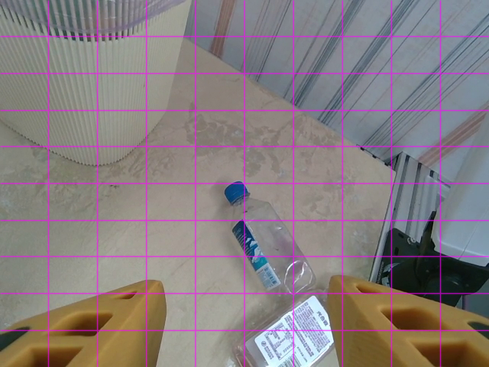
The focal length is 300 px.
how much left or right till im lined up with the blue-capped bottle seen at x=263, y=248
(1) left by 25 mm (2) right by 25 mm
2
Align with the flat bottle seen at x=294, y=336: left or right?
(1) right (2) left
1
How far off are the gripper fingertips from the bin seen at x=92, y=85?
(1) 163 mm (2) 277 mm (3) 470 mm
2
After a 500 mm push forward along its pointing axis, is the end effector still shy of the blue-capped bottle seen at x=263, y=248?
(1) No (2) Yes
1
